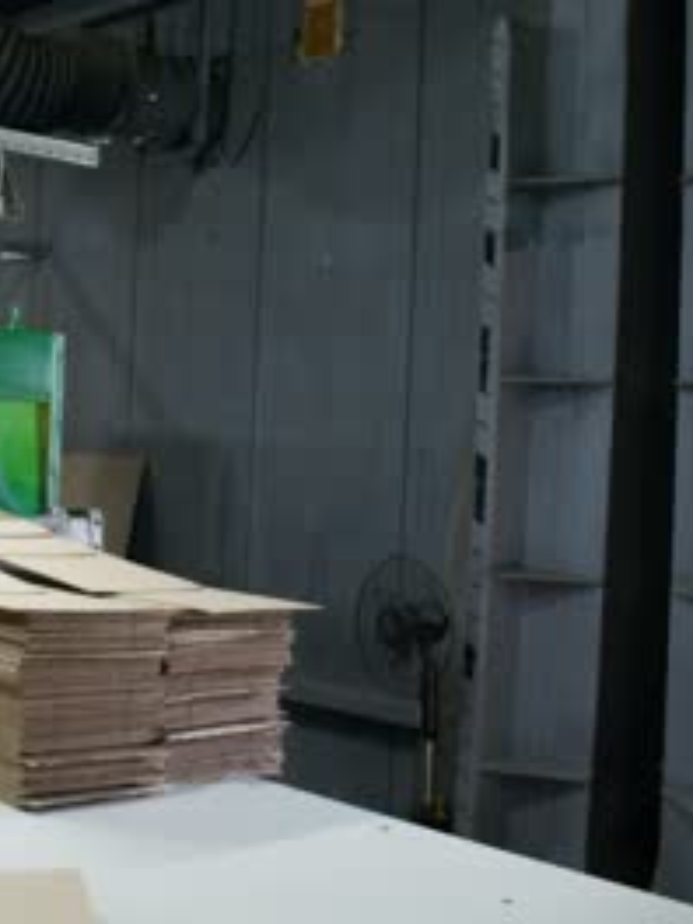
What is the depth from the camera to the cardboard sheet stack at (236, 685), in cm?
253.4
